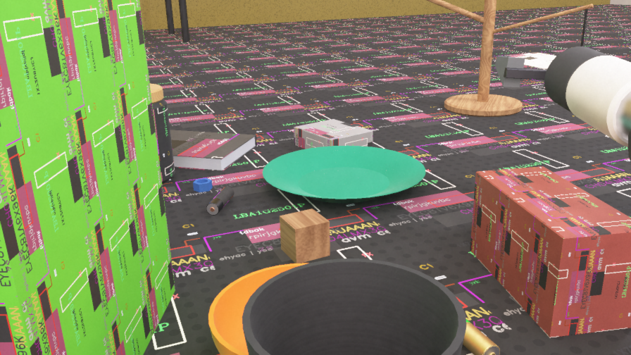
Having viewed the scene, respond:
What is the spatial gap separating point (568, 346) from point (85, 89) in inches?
13.32

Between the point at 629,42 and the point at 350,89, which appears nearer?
the point at 350,89

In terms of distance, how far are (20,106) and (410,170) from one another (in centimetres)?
49.6

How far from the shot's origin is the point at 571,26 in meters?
2.445

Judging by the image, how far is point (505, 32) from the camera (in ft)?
7.509

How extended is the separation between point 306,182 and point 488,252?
0.261 meters

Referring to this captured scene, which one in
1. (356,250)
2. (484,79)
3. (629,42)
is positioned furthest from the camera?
(629,42)

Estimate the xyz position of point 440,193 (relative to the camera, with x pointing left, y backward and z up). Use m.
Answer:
(-0.142, -0.640, -0.018)

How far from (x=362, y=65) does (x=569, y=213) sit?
3.913 ft

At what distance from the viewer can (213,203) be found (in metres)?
0.591

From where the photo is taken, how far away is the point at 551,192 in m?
0.430

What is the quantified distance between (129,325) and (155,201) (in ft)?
0.303

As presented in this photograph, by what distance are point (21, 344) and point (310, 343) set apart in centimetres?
12.5

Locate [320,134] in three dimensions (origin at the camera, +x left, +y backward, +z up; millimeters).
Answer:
(-6, -779, 59)

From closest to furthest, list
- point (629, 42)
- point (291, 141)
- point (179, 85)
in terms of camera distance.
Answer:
point (291, 141), point (179, 85), point (629, 42)

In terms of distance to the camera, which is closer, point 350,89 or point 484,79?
point 484,79

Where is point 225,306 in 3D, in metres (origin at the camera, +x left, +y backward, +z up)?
(0.058, -0.366, -0.083)

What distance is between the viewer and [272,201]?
62.8cm

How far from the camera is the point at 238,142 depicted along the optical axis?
792mm

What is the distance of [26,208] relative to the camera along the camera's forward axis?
237 mm

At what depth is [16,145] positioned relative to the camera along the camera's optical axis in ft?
0.754

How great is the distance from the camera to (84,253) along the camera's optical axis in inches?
11.45
